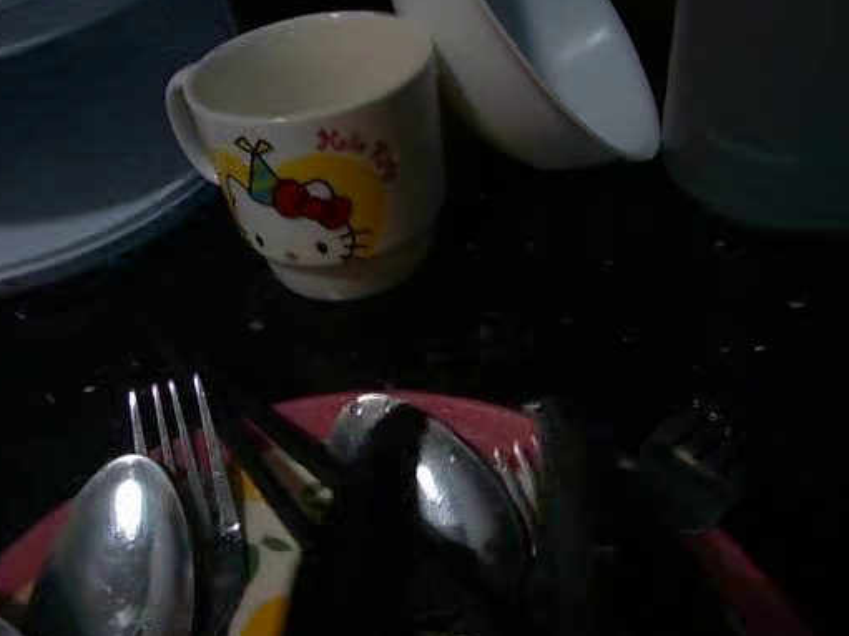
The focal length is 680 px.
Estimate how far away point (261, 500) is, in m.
0.19
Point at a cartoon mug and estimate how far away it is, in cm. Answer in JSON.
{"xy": [319, 148], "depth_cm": 21.1}
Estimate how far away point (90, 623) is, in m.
0.16
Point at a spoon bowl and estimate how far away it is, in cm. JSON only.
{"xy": [459, 495], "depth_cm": 15.6}
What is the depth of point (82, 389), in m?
0.25
